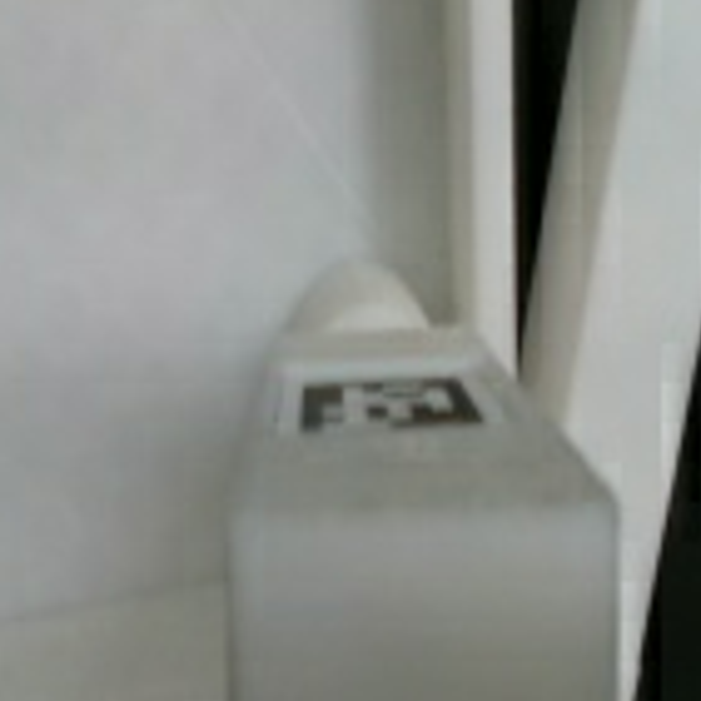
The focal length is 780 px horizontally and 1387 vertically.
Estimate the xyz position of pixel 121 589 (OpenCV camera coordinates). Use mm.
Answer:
(-49, 29, 167)

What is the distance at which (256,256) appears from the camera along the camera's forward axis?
0.159 meters

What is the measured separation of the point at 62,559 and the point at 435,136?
0.092 meters

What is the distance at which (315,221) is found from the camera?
15.9 cm

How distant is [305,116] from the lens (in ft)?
0.512

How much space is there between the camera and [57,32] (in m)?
0.151

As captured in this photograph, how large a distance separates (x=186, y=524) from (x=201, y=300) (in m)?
0.028

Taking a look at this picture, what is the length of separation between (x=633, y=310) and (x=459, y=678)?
0.081 metres

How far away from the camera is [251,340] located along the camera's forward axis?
16.2 centimetres

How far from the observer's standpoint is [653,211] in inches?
5.20

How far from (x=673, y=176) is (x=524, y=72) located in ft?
0.114

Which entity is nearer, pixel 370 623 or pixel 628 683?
pixel 370 623

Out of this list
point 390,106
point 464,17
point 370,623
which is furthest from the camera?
point 390,106

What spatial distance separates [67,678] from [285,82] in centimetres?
7.9

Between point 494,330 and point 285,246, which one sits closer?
point 494,330

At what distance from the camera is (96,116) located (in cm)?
15.4

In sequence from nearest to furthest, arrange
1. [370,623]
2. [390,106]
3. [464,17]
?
1. [370,623]
2. [464,17]
3. [390,106]

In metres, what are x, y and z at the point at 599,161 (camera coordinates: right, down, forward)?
(0.042, -0.018, 0.135)

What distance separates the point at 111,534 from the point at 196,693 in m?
0.033

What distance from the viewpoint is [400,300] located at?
152mm

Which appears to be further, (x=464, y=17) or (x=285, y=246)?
(x=285, y=246)

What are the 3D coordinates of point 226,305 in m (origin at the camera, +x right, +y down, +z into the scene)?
(-0.025, -0.005, 0.160)

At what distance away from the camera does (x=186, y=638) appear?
0.157 metres
